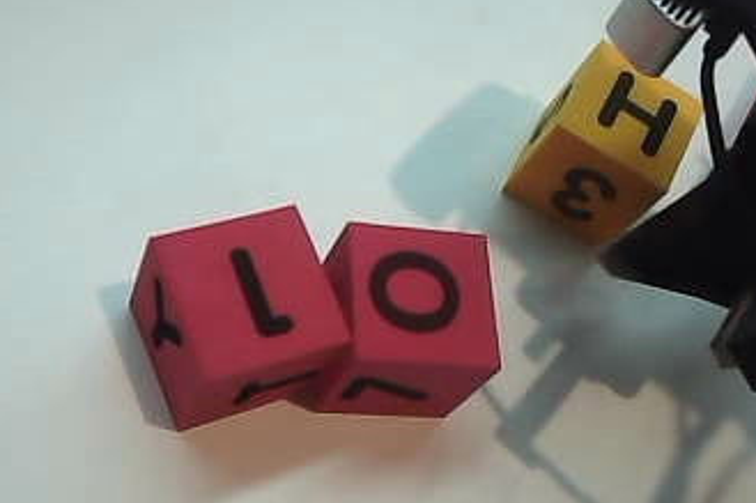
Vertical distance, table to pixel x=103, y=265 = 0cm
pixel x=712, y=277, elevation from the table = 6cm
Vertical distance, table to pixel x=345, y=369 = 4cm
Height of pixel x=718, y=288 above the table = 6cm
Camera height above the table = 34cm
